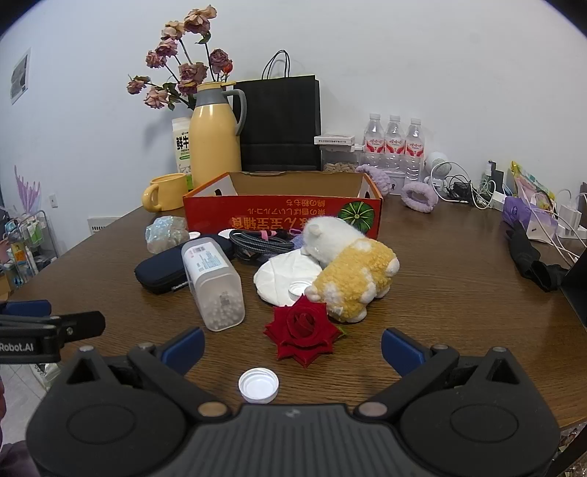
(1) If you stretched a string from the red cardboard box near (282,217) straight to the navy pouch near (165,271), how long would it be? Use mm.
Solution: I get 200 millimetres.
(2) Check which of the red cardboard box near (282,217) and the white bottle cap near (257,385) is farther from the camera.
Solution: The red cardboard box.
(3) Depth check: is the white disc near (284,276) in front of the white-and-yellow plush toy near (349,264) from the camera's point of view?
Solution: No.
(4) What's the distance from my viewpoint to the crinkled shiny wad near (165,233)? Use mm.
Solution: It's roughly 363 millimetres from the lens.
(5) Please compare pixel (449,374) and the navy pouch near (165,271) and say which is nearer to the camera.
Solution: Pixel (449,374).
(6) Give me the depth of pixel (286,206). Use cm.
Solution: Maybe 41.5 centimetres.
